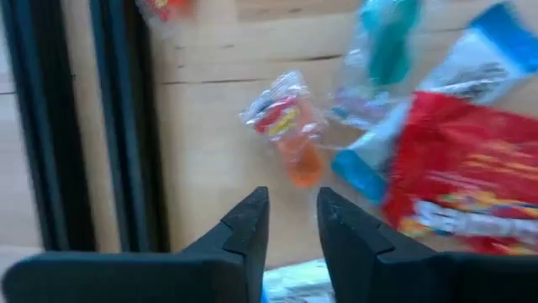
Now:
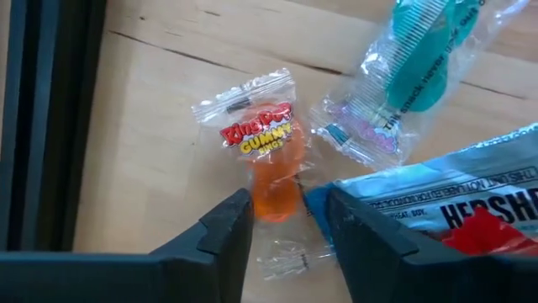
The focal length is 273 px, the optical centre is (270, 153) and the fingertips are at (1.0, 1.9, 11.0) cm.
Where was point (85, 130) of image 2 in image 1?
[160, 161]
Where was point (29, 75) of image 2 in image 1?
[120, 131]
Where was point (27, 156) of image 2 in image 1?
[129, 188]
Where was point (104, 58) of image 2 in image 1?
[161, 103]
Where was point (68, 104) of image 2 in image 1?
[147, 144]
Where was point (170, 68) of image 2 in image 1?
[209, 95]
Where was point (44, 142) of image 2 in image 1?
[140, 174]
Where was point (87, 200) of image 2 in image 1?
[174, 213]
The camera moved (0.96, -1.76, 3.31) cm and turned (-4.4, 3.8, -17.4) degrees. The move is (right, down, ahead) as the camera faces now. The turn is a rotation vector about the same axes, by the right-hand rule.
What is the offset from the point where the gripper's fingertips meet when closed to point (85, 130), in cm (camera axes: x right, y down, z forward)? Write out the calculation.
Match in image 1: (160, 161)
Lens distortion: small
With the camera's turn undone = (160, 161) rotated by (4.4, -3.8, 17.4) degrees = (144, 103)
Parallax in x = 144 - 85 = 59 px
Pixels from centre = 144 - 270 = -126 px
Depth = (focal length × move right - pixels from centre × move ahead) / parallax = (273 × 0.96 - (-126) × 3.31) / 59 = (262.08 - (-417.06)) / 59 = 679.14 / 59 = 11.5 cm
Right of the camera = (x - centre x) × depth / focal length = (85 - 270) × 11.5 / 273 = -7.8 cm
Down from the camera = (y - centre y) × depth / focal length = (130 - 153) × 11.5 / 273 = -1.0 cm
Offset = (right, down, depth) - fingertips = (-7.8, -1.0, 11.5) - (1.0, 1.9, 11.0) = (-8.8, -2.9, 0.5) cm
If I closed now, would that point be between the fingertips? no
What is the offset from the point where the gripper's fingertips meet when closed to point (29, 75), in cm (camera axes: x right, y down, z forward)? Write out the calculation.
Match in image 1: (120, 131)
Lens distortion: small
With the camera's turn undone = (120, 131) rotated by (4.4, -3.8, 17.4) degrees = (111, 59)
Parallax in x = 111 - 29 = 82 px
Pixels from centre = 111 - 270 = -159 px
Depth = (focal length × move right - pixels from centre × move ahead) / parallax = (273 × 0.96 - (-159) × 3.31) / 82 = (262.08 - (-526.29)) / 82 = 788.37 / 82 = 9.6 cm
Right of the camera = (x - centre x) × depth / focal length = (29 - 270) × 9.6 / 273 = -8.5 cm
Down from the camera = (y - centre y) × depth / focal length = (75 - 153) × 9.6 / 273 = -2.7 cm
Offset = (right, down, depth) - fingertips = (-8.5, -2.7, 9.6) - (1.0, 1.9, 11.0) = (-9.5, -4.6, -1.4) cm
If I closed now, would that point be between the fingertips? no
